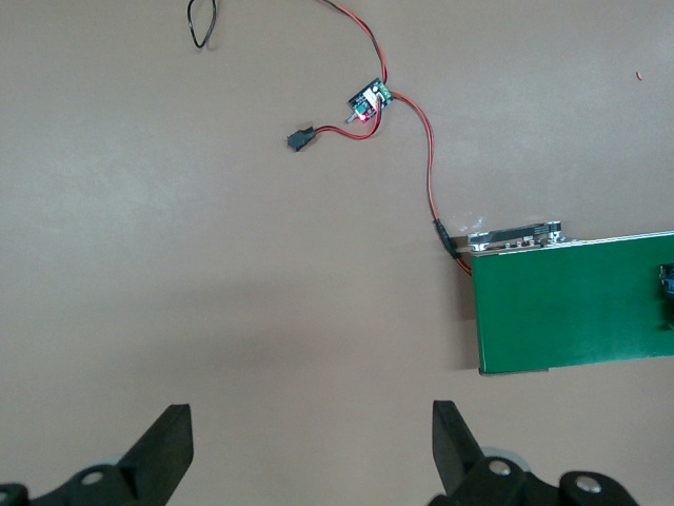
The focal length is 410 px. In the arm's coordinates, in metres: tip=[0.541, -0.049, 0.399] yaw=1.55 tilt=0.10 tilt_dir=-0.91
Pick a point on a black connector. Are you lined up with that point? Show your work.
Black connector: pixel (300, 137)
Spot straight below the gripper: (355, 258)
Error right in the picture ≈ -0.068 m
Error up in the picture ≈ 0.164 m
Picture right, in the arm's axes = (cos(yaw), sin(yaw)) = (cos(1.55), sin(1.55)) = (0.021, 1.000)
Picture up, in the arm's axes = (-sin(yaw), cos(yaw)) = (-1.000, 0.021)
Move = error right * picture right + error up * picture up = -0.068 * (0.021, 1.000) + 0.164 * (-1.000, 0.021) = (-0.165, -0.065) m
Target = tip + move = (0.541, -0.049) + (-0.165, -0.065) = (0.376, -0.114) m
Distance to move = sqrt((-0.165)^2 + (-0.065)^2) = 0.177 m
Lined up (within 0.02 m)? 0.177 >= 0.02, so no
